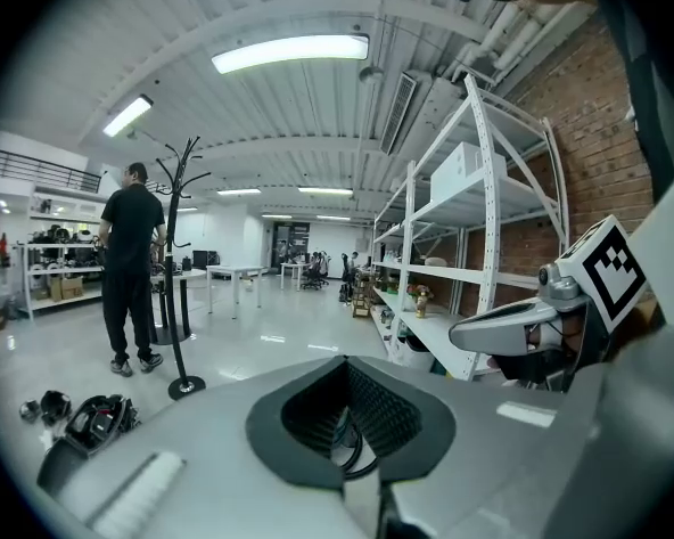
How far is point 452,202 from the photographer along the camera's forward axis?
85.9 centimetres

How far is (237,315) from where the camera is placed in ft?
8.291

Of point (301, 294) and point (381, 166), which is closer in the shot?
point (381, 166)

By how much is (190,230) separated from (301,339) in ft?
19.729

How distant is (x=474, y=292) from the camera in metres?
1.241

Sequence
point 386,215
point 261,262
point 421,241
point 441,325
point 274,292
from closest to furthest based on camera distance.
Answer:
1. point 441,325
2. point 421,241
3. point 386,215
4. point 274,292
5. point 261,262

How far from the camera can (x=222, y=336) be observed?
5.849ft

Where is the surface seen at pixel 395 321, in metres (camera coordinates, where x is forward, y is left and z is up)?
(1.486, -0.537, -0.482)

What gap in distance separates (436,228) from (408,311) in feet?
3.174

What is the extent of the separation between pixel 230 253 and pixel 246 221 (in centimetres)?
114.6

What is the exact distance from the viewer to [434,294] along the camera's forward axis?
1912 mm

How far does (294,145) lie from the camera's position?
2312mm

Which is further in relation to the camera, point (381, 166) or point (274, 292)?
point (274, 292)

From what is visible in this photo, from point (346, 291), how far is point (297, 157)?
313.7cm

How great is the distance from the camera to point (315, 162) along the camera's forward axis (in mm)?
3159

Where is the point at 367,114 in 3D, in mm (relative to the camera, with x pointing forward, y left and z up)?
(1730, -360, 1964)

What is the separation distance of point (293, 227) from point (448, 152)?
5099mm

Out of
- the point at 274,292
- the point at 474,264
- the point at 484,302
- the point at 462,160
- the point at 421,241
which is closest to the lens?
the point at 484,302

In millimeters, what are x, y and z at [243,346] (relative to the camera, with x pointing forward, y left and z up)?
(1651, 1027, -836)

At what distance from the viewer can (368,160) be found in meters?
2.923

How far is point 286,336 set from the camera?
2.041m

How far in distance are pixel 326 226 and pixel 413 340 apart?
15.703 feet
